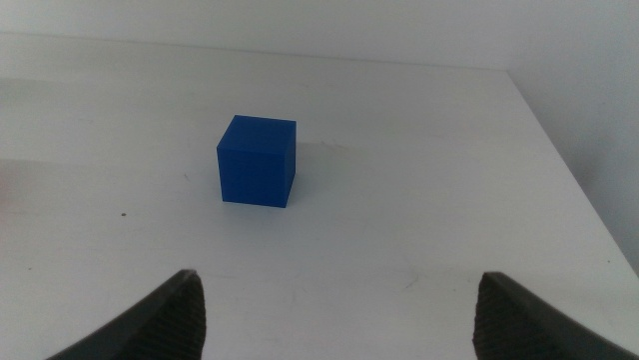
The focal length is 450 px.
What distance lies between the deep-blue cube and the tips of the gripper? Answer: 238 millimetres
